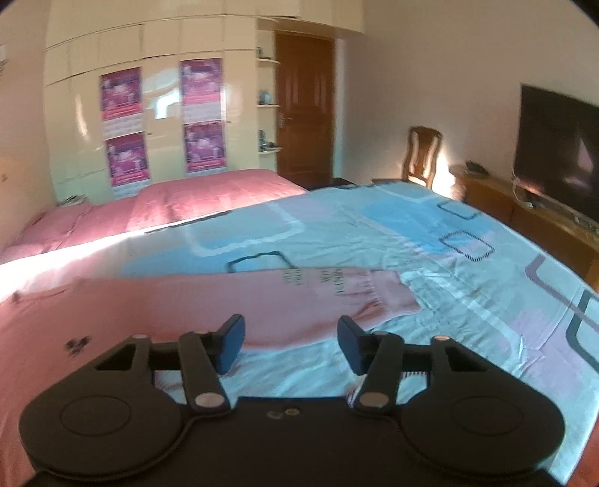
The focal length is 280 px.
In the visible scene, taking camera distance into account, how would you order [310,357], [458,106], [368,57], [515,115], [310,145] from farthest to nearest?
1. [310,145]
2. [368,57]
3. [458,106]
4. [515,115]
5. [310,357]

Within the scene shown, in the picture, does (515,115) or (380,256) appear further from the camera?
(515,115)

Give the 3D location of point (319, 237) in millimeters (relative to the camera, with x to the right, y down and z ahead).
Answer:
(48, -39, 538)

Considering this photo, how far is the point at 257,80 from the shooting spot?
2.494m

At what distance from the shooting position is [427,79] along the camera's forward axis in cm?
201.5

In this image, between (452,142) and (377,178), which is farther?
(377,178)

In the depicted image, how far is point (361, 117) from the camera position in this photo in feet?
9.643

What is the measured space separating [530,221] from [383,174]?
1.931 meters

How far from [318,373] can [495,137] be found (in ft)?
7.752

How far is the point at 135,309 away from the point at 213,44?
2.531 metres

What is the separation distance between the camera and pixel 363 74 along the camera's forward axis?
267.1 centimetres

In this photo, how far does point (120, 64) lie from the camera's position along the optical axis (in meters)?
1.588

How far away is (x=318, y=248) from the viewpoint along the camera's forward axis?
0.499 metres

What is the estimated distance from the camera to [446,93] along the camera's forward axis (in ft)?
6.246

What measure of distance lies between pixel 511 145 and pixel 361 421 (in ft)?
7.941

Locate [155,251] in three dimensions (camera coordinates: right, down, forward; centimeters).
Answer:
(-27.2, -1.3, 50.4)

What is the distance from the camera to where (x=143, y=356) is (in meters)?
0.075

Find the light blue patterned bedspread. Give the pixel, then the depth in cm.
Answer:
(411, 239), 51.6 cm
